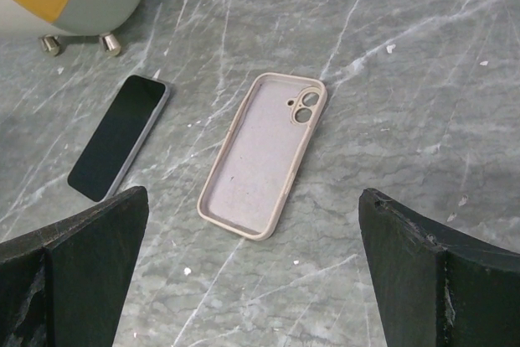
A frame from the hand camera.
How far must the jaws travel forward to reach the level of the beige case @ <249, 183>? No need to be exact. Write numbers in words.

One hundred three millimetres.

Left or right: where is the beige case @ <249, 183> relative to the jaws?

Left.

